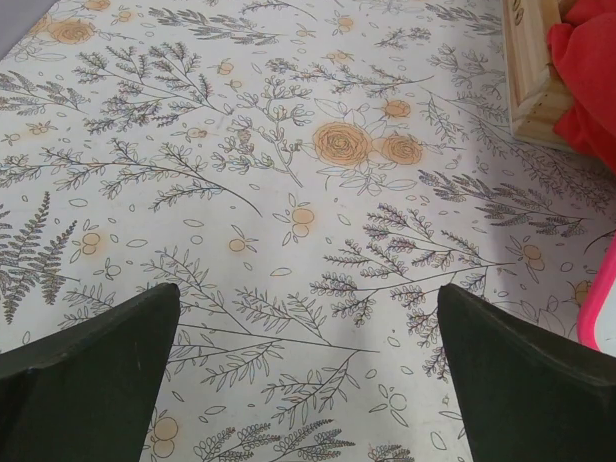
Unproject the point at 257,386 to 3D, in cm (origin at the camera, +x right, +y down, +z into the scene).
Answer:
(-2.4, 7.3, 20.0)

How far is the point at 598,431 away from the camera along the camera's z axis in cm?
6.6

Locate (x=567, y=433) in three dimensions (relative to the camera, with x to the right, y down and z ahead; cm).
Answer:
(4.6, 3.6, 7.4)

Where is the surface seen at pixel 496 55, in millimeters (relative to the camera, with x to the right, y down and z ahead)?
(159, -148, 359)

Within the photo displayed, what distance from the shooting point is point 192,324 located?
214 mm

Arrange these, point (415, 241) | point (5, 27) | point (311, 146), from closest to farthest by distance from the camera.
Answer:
point (415, 241), point (311, 146), point (5, 27)

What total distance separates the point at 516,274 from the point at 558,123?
0.114 m

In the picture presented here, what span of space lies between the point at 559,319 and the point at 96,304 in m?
0.245

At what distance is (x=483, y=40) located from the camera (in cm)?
36.9

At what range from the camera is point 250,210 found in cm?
25.4

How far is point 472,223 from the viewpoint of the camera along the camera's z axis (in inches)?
10.34

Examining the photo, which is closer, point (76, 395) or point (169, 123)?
point (76, 395)

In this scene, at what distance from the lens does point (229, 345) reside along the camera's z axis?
8.26 inches

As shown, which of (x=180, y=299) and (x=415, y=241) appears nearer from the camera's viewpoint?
(x=180, y=299)

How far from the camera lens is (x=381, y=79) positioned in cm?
32.9

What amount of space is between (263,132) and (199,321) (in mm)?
135

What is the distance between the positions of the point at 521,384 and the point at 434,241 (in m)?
0.167

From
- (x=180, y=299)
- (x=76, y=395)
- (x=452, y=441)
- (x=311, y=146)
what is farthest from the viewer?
(x=311, y=146)

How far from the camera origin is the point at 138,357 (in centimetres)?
11.7

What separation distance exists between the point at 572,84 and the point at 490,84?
3.73 inches

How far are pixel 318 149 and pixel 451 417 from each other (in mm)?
176

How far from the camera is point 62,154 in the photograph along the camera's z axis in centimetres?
26.4
